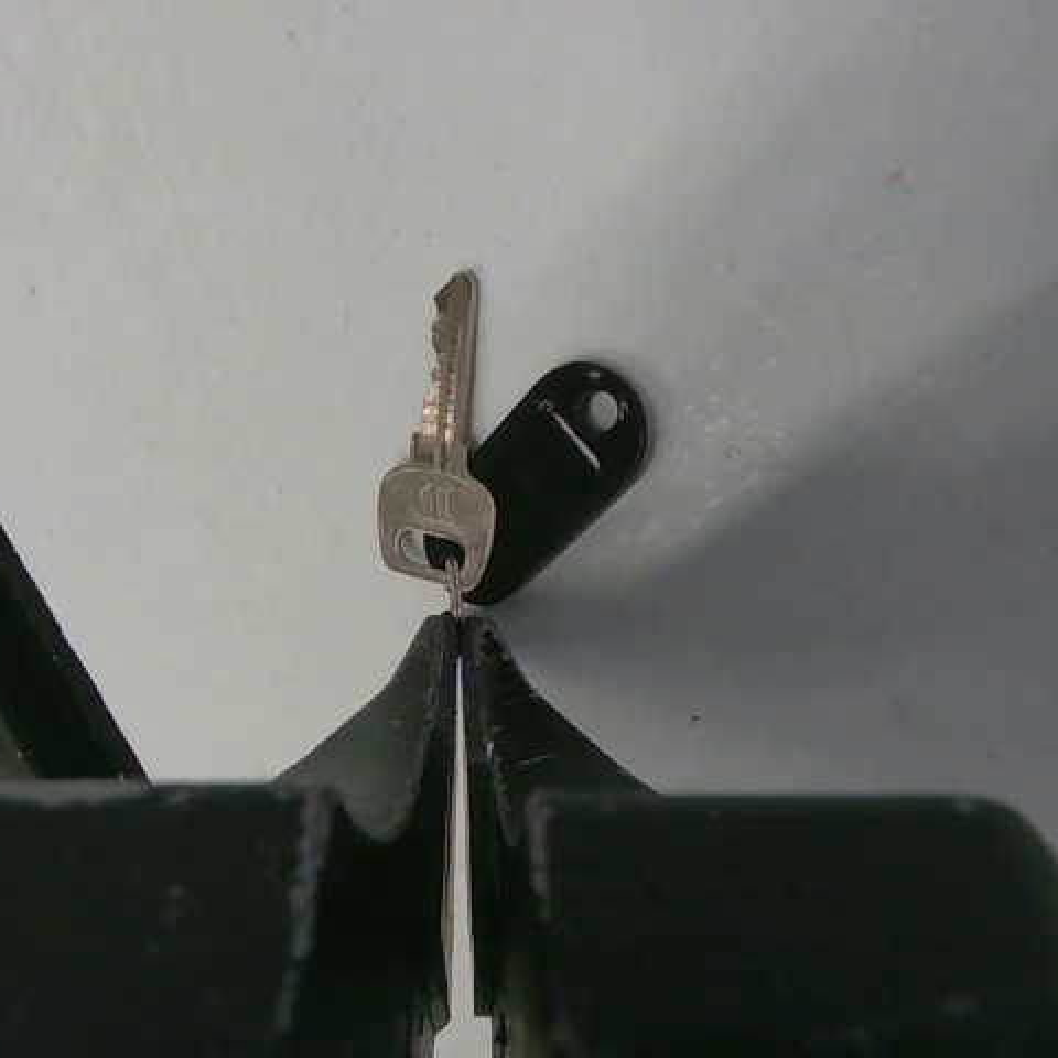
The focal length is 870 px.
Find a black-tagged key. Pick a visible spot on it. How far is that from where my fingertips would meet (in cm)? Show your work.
Where the fingertips would meet: at (461, 632), depth ≈ 14.9 cm
Black-tagged key: at (569, 450), depth ≈ 13.9 cm
Forward = object depth - fingertip depth = 13.9 - 14.9 = -1.0 cm
Right of the fingertips ≈ 1.7 cm
Down from the fingertips ≈ -3.0 cm
Distance = √(forward² + right² + down²) = √((-1.0)² + 1.7² + (-3.0)²) = 3.6 cm
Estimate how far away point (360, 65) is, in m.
0.146
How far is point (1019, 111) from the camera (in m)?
0.103
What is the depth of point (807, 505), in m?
0.124
